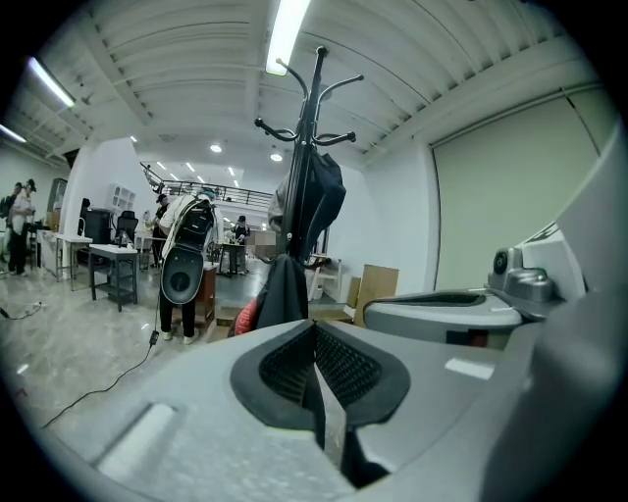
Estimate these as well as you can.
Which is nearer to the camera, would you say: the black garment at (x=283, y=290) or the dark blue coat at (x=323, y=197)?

the black garment

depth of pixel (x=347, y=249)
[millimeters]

2799mm

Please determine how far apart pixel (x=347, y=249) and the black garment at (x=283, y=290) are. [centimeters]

269cm

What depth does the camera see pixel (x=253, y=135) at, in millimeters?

1861mm

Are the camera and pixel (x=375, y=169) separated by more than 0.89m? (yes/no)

yes

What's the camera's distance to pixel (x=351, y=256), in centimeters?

264cm

